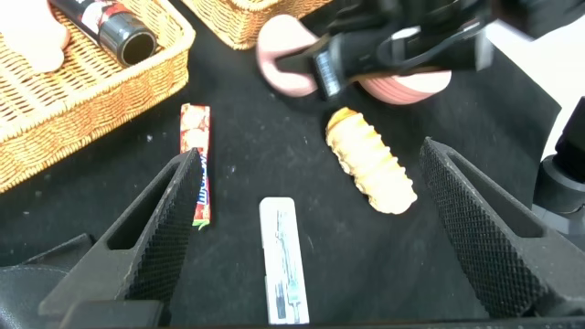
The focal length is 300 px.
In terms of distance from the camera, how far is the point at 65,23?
31.8 cm

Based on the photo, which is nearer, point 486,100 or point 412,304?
point 412,304

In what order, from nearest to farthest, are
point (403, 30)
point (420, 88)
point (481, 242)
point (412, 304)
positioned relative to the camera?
point (481, 242) < point (403, 30) < point (412, 304) < point (420, 88)

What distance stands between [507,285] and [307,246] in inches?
9.42

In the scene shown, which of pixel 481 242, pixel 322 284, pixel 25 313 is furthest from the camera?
pixel 322 284

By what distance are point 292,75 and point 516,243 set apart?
28.1 cm

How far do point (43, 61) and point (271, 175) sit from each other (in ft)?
0.792

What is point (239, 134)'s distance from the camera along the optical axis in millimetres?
337

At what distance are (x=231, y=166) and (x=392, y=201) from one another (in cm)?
18.5

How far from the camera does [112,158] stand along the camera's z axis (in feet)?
0.918

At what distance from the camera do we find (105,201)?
0.262 meters

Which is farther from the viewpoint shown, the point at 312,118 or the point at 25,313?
the point at 312,118

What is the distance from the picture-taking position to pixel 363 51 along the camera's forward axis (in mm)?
264

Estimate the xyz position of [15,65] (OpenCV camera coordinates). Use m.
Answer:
(-0.258, -0.093, 0.278)

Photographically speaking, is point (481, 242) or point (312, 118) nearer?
point (481, 242)

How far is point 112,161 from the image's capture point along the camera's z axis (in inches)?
10.97

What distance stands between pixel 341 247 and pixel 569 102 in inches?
27.57

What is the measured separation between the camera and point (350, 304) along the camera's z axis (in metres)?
0.295

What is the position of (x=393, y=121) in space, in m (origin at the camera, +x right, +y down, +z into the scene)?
(0.157, -0.062, 0.434)

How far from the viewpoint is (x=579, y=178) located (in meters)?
0.465

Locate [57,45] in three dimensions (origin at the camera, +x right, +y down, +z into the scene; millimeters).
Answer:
(-219, -112, 278)

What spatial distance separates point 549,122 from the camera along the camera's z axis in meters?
0.580

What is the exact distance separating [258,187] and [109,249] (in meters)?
0.243
